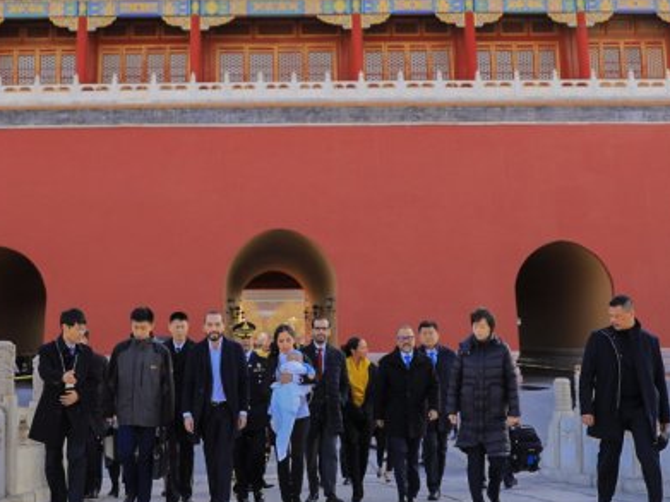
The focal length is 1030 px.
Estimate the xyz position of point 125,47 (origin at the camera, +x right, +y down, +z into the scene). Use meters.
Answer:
(-3.95, -3.84, 18.94)

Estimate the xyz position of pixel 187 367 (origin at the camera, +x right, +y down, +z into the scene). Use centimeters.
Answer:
(-95, 74, 659)

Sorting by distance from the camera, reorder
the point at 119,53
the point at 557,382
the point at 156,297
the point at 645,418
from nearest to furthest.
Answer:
1. the point at 645,418
2. the point at 557,382
3. the point at 156,297
4. the point at 119,53

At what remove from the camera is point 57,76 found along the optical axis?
1880 cm

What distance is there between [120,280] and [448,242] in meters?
5.21

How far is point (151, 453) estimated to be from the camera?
6647mm

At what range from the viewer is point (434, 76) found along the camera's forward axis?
1894 cm

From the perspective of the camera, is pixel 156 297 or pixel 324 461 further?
pixel 156 297

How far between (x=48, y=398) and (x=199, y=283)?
956cm

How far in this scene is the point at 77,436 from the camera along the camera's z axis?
6503 millimetres

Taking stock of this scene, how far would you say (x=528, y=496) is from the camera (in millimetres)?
7997

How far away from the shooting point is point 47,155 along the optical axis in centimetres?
1619

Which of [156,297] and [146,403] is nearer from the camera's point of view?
[146,403]

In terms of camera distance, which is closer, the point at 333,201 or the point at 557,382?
the point at 557,382

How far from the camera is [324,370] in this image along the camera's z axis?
724cm

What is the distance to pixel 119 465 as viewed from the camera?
7914mm

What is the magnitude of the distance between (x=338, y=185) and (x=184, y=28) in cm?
456

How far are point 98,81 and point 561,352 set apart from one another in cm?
1013

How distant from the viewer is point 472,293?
16416 mm

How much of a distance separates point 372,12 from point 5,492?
13.3 meters

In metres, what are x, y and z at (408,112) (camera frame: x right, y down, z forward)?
(1.19, -2.26, 16.66)

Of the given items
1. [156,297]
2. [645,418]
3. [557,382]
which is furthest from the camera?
[156,297]

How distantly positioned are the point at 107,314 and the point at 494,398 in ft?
34.6
